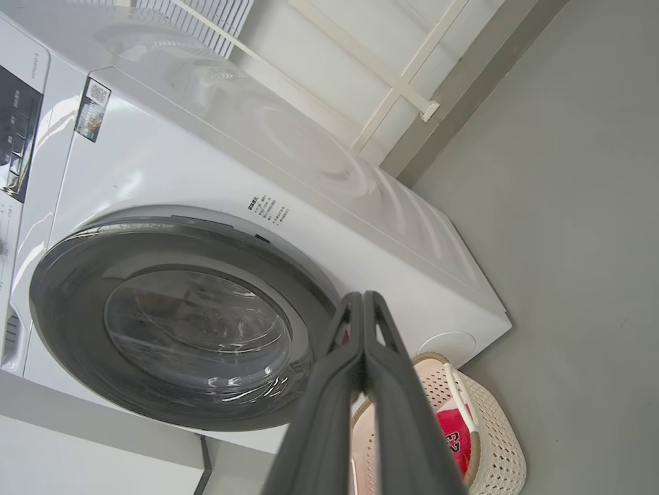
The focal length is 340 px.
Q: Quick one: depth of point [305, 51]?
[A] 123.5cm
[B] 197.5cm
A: [A] 123.5cm
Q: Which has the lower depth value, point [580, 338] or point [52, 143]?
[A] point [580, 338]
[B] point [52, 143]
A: [B] point [52, 143]
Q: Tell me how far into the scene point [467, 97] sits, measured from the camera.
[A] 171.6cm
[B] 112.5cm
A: [B] 112.5cm
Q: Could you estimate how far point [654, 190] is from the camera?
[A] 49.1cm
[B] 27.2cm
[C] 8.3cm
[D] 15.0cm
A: [A] 49.1cm
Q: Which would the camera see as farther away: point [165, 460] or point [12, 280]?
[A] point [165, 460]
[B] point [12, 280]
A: [A] point [165, 460]
